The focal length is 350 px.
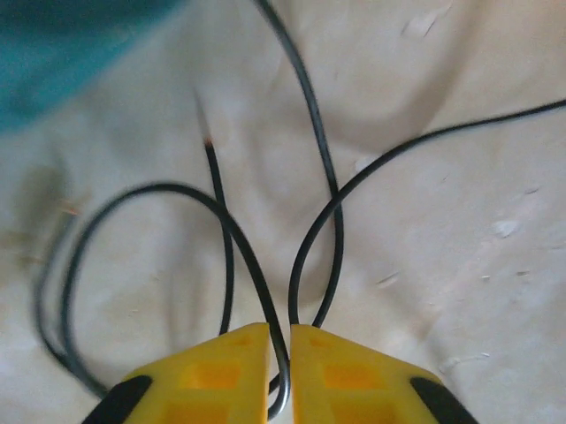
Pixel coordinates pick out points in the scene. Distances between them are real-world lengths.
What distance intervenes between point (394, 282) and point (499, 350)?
4.6cm

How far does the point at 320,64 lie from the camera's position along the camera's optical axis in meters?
0.123

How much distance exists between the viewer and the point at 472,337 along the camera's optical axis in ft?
0.416

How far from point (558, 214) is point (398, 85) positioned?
0.073m

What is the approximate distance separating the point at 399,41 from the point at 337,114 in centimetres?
3.3

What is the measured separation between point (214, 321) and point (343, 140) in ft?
0.273

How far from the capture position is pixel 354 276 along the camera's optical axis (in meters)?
0.128

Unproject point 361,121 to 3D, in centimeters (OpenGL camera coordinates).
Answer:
(3.0, 3.3, -12.4)

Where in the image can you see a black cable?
(246,253)

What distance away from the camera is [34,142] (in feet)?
0.435

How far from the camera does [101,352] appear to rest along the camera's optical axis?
13.8 cm

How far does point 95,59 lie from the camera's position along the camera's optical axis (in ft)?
0.372

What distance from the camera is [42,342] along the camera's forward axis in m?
0.139

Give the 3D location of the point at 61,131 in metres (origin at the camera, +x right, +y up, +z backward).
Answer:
(-0.082, 0.032, -0.132)

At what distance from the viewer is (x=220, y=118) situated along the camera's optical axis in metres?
0.127
